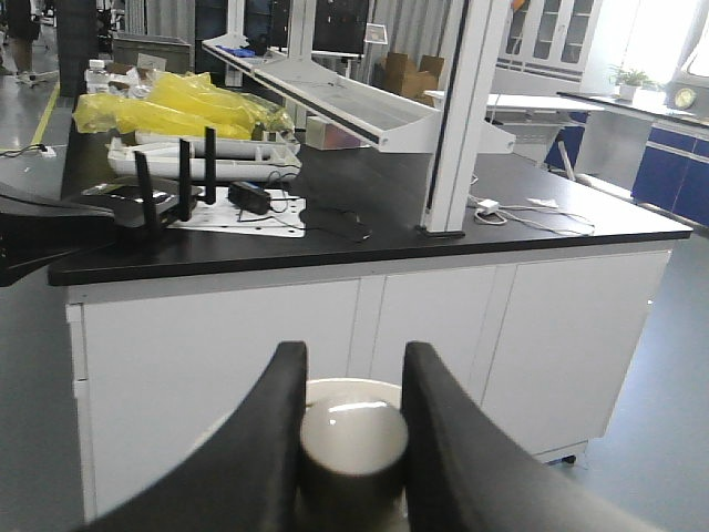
pixel (293,299) depth value: 103 centimetres.
nearest to cam (pixel (305,359)|pixel (634,255)): Pixel (305,359).
pixel (634,255) → pixel (293,299) length: 91 centimetres.
pixel (165,395) depth value: 100 centimetres.
measured depth of pixel (308,491): 11 centimetres.
pixel (212,314) observed depth: 98 centimetres.
lens-to-pixel (255,336) distance: 103 centimetres.
